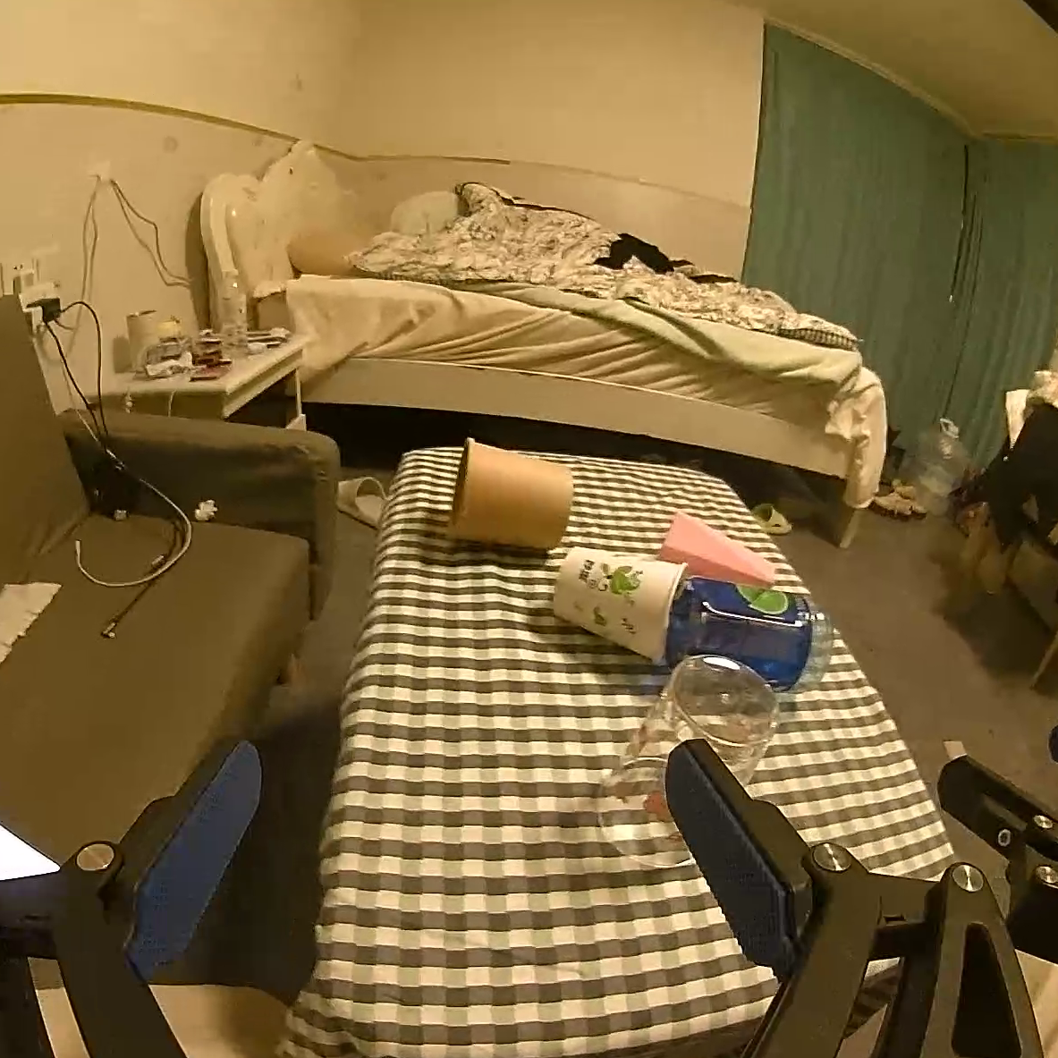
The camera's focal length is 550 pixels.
(1) Tell me how wide the white paper cup at (x=618, y=596) is. Answer in millimeters. No need to be exact. Answer in JSON.
Solution: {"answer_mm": 56}
(2) Please identify which of the brown cardboard tube and the white paper cup at (x=618, y=596) is nearest the camera. Answer in JSON.
Solution: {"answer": "white paper cup"}
(3) Does the brown cardboard tube stretch wider than 60 mm? Answer in JSON.
Solution: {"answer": true}
(4) Which is more close to camera, the pink wedge-shaped block or the blue-labelled bottle? Answer in JSON.
Solution: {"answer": "blue-labelled bottle"}
